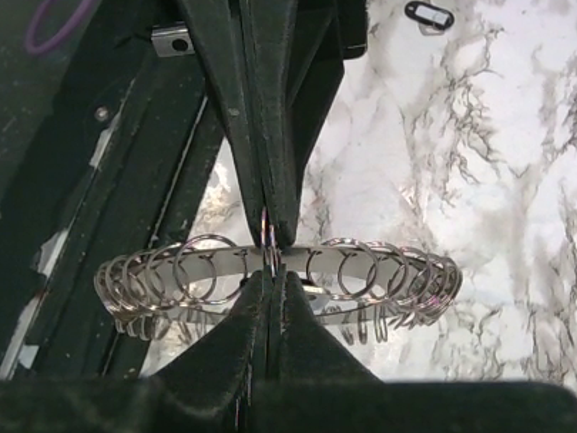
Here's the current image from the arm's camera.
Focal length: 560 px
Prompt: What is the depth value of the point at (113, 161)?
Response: The camera is 18 inches from the point at (113, 161).

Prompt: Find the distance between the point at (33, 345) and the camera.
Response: Around 16 inches.

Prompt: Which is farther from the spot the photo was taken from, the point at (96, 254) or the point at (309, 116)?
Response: The point at (96, 254) is further away.

